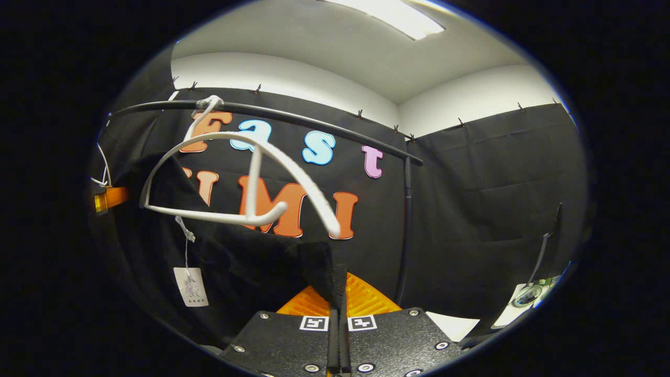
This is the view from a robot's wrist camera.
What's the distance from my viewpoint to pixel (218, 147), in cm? 73.6 cm
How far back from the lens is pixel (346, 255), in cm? 97.7 cm
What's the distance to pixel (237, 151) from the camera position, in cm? 79.3 cm
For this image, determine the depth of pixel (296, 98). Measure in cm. 103.6 cm
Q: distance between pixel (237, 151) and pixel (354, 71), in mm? 2058 mm
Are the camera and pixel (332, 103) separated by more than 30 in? yes
